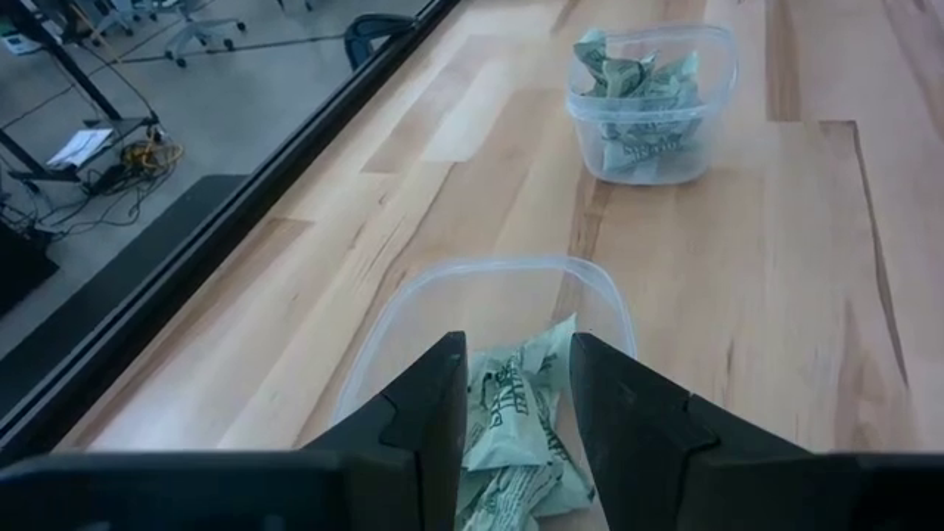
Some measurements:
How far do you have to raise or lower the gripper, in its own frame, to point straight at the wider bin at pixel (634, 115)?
4.7 centimetres up.
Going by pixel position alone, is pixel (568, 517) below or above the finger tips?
Below.
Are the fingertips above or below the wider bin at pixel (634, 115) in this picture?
Below.
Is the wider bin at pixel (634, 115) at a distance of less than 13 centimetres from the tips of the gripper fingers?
Nope.
